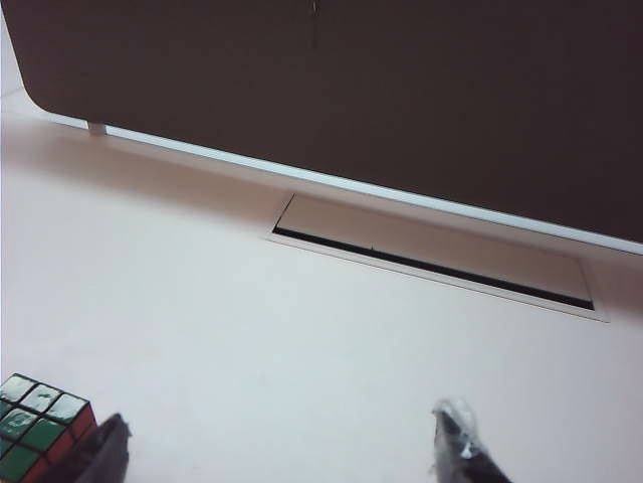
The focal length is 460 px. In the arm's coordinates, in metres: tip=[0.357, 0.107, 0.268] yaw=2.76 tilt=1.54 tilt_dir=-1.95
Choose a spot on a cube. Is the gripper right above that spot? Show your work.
Cube: at (35, 434)
Where the gripper would land: below the image
Gap right in the image ≈ -0.145 m
Gap up in the image ≈ 0.097 m
Image right, in the arm's axes = (cos(yaw), sin(yaw)) = (cos(2.76), sin(2.76)) = (-0.928, 0.372)
Image up, in the arm's axes = (-sin(yaw), cos(yaw)) = (-0.372, -0.928)
Move = gap right · image right + gap up · image up = -0.145 · (-0.928, 0.372) + 0.097 · (-0.372, -0.928) = (0.098, -0.144) m
New position = tip + move = (0.357, 0.107) + (0.098, -0.144) = (0.455, -0.037) m
Length of the move = √(0.098² + (-0.144)²) = 0.174 m
Lined up (within 0.02 m)? 0.174 ≥ 0.02, so no
